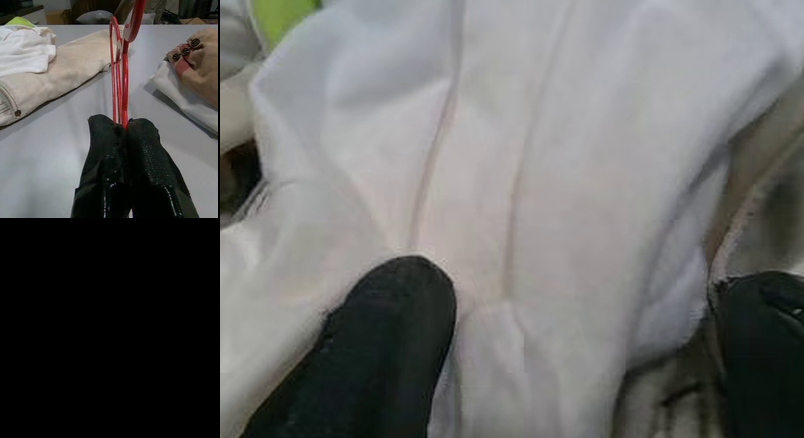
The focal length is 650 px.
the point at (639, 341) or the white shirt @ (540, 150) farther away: white shirt @ (540, 150)
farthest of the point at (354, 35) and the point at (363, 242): point at (354, 35)
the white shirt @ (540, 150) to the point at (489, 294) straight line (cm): 3.0
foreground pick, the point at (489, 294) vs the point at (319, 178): point at (489, 294)
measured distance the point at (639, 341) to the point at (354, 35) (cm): 10.2
